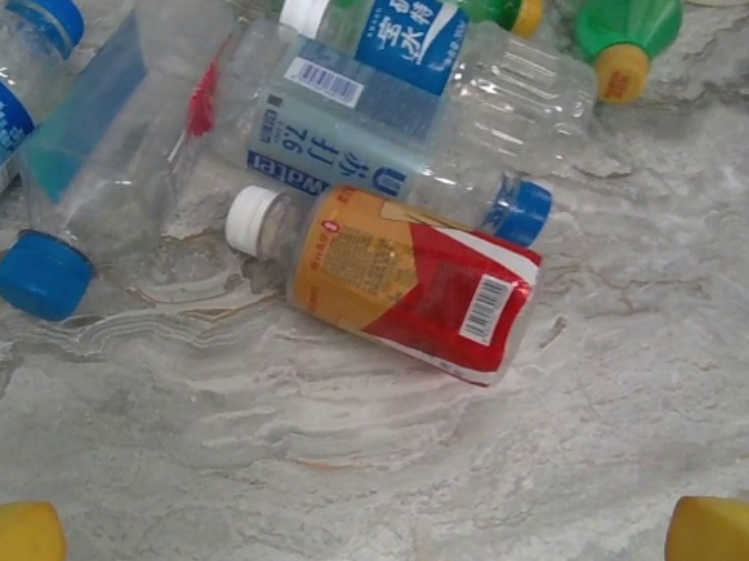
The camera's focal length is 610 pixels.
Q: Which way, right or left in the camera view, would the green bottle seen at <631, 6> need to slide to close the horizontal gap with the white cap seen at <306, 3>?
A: left
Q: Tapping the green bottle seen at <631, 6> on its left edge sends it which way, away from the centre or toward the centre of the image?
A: away from the centre
